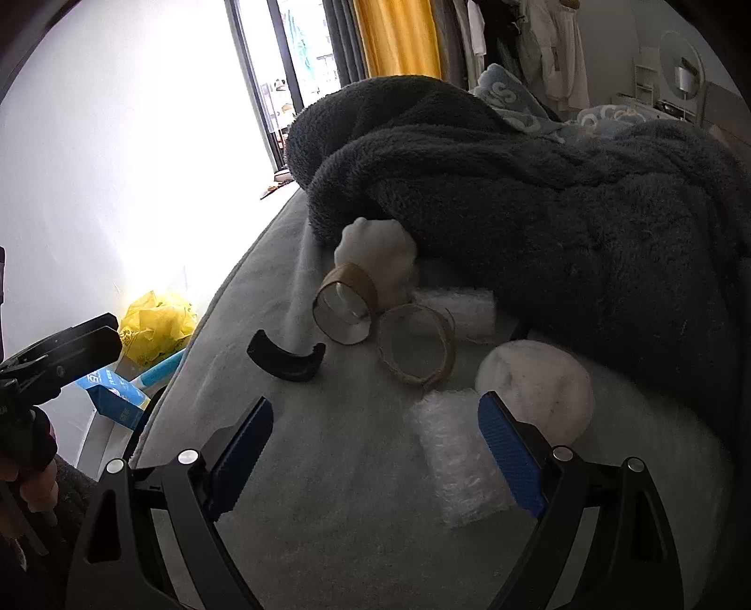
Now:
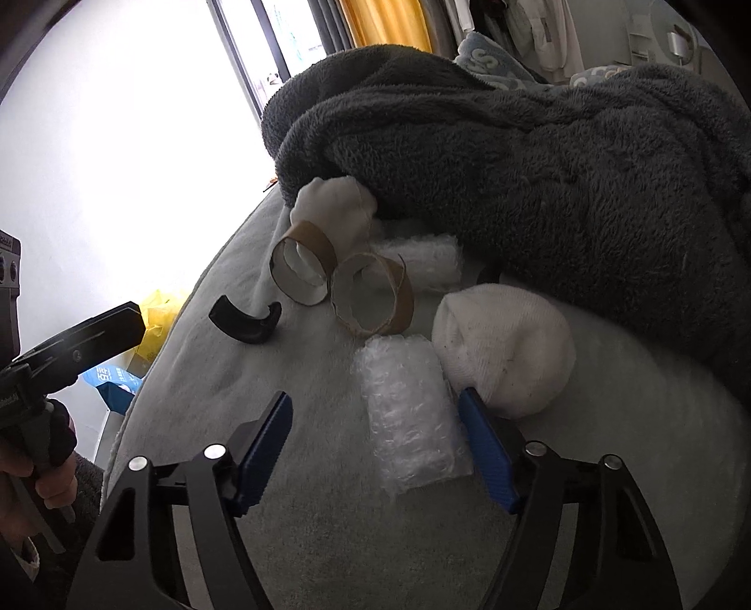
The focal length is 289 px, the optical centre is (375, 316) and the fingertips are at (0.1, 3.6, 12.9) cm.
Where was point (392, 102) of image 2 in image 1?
[442, 150]
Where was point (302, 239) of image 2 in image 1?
[351, 283]
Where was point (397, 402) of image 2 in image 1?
[459, 453]
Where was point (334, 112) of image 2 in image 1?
[385, 152]
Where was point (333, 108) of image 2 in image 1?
[383, 146]
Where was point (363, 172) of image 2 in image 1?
[409, 219]
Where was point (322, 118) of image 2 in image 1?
[371, 155]
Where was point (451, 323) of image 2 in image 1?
[501, 371]
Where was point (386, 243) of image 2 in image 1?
[428, 292]
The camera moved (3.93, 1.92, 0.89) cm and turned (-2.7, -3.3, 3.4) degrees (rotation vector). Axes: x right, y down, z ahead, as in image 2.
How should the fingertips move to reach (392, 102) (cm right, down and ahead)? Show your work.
In image 1: (442, 150)
Lens distortion: too large to triangulate
Estimated depth ≈ 16.2 cm
Right of the camera ≈ 1.2 cm
Down from the camera ≈ -15.0 cm
Offset = (right, down, depth) - fingertips = (1.2, -15.0, 16.2) - (0.1, 3.6, 12.9) = (1.1, -18.6, 3.3) cm
Between the fingers? no
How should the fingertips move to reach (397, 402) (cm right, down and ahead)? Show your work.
In image 1: (459, 453)
Lens distortion: too large to triangulate
Estimated depth ≈ 10.8 cm
Right of the camera = (x - centre x) × depth / focal length = (397 - 375) × 10.8 / 289 = 0.8 cm
Down from the camera = (y - centre y) × depth / focal length = (402 - 316) × 10.8 / 289 = 3.2 cm
Offset = (right, down, depth) - fingertips = (0.8, 3.2, 10.8) - (0.1, 3.6, 12.9) = (0.7, -0.4, -2.1) cm
Between the fingers? yes
